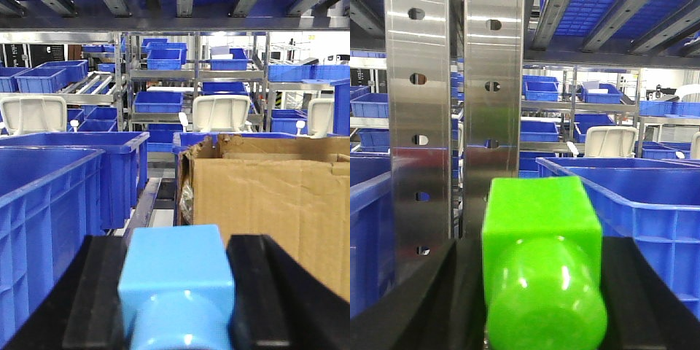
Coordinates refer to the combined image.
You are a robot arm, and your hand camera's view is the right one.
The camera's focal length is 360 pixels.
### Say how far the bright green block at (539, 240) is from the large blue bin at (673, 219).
~8.5 inches

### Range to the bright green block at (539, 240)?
~3.5 inches

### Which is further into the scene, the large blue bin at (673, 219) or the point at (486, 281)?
the large blue bin at (673, 219)

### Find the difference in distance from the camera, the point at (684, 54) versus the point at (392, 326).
~35.9 inches

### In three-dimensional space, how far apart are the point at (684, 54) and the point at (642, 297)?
~41.6 inches

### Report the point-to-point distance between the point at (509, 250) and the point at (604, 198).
~10.3 inches

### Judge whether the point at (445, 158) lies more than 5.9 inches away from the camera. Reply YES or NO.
YES

